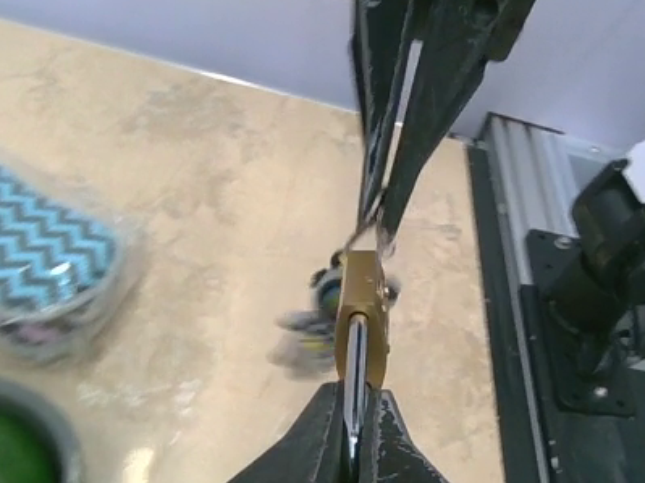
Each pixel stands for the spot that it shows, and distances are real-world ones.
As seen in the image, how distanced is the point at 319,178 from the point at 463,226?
145 millimetres

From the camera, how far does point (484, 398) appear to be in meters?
0.469

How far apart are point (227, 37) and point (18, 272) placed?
394 millimetres

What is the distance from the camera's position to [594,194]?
18.34 inches

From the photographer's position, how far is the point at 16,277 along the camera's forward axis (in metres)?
0.389

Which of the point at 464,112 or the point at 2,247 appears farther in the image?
the point at 464,112

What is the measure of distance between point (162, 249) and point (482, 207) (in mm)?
316

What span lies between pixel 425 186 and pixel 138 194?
0.892 feet

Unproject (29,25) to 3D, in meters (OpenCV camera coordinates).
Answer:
(-0.282, -0.209, 0.664)

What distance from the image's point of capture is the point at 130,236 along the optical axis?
1.452ft

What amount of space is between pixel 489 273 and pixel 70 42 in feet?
1.520

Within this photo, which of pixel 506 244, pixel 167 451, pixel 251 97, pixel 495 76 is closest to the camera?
pixel 167 451

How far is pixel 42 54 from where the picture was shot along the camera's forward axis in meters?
0.636

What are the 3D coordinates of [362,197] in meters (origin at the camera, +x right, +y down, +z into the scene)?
(0.014, -0.014, 0.213)

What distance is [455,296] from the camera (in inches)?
21.14

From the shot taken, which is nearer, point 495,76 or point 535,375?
point 535,375

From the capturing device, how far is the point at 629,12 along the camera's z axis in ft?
2.101

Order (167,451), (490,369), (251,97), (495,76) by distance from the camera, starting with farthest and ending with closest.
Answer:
1. (495,76)
2. (251,97)
3. (490,369)
4. (167,451)

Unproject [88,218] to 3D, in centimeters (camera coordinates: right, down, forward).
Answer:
(-15.2, -1.4, 43.3)

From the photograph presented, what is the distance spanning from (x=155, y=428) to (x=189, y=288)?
0.116m

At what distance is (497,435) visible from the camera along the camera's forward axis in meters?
0.448

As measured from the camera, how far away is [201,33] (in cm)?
70.0
